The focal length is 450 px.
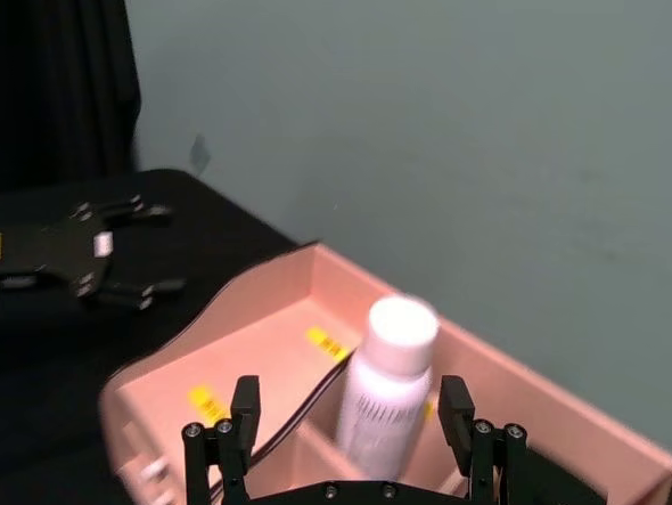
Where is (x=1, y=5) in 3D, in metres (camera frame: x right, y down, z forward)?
(-0.581, -0.430, 0.760)

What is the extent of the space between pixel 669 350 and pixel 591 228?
11.5 cm

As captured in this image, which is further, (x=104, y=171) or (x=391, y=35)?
(x=104, y=171)

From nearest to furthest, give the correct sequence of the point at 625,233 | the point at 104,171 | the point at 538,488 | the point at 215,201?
the point at 538,488, the point at 625,233, the point at 215,201, the point at 104,171

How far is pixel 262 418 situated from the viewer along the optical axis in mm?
286

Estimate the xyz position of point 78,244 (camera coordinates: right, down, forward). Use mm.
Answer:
(-193, -6, 331)

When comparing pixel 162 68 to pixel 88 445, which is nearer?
pixel 88 445

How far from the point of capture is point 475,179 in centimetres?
44.2

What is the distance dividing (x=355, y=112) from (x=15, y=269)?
37.3 cm

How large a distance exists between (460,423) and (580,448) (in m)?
0.166

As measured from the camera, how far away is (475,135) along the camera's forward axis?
0.429m

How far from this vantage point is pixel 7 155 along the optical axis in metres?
0.873

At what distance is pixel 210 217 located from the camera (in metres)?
0.697

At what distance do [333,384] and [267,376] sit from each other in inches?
2.72

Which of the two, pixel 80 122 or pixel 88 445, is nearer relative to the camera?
pixel 88 445

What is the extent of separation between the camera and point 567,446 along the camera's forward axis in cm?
26.6

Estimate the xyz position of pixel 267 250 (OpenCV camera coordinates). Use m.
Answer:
(-0.097, -0.004, 0.633)

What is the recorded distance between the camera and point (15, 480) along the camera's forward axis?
1.022ft

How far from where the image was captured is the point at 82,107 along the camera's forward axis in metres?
0.844

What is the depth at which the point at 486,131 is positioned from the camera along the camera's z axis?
42.0cm

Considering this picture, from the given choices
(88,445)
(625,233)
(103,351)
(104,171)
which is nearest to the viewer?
(88,445)

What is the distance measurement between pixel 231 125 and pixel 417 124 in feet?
1.151

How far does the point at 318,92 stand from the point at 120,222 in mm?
298
